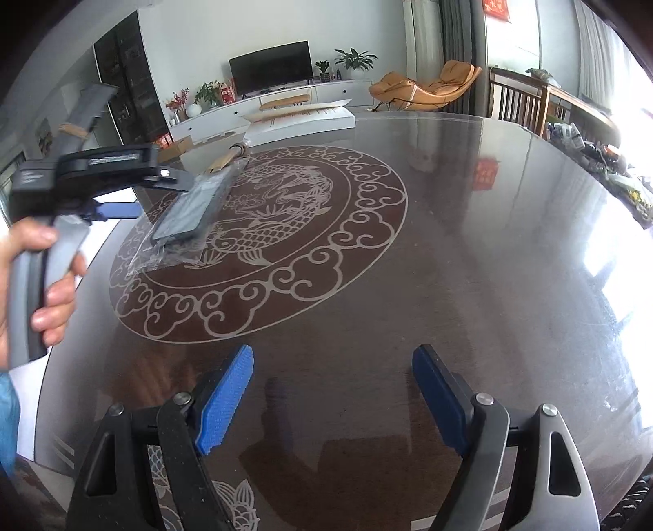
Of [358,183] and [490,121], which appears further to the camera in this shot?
[490,121]

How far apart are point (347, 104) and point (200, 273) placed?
2.811m

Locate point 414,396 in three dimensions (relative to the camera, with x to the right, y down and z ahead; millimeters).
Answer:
(43, 59, 115)

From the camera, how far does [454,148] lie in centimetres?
30.9

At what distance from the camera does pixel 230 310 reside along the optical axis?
0.541 ft

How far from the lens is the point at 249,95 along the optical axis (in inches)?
85.99

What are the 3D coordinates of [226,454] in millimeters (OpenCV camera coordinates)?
(-55, 93, 103)

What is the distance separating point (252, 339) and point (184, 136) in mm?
3262

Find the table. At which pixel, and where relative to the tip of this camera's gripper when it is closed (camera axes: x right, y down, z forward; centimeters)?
(448, 245), offset (9.1, -6.4, 5.1)

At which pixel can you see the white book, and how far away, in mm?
(302, 117), 412 mm

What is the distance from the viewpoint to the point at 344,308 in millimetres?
156

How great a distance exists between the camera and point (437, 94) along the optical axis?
1.438 metres

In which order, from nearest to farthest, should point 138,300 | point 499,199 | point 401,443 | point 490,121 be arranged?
point 401,443
point 138,300
point 499,199
point 490,121

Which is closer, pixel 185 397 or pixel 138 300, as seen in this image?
pixel 185 397

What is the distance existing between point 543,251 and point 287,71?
9.846 feet

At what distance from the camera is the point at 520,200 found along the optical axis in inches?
8.43

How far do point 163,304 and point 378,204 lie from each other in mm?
211

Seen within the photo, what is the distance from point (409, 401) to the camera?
11.4cm

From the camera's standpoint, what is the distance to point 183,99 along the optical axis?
204.6cm
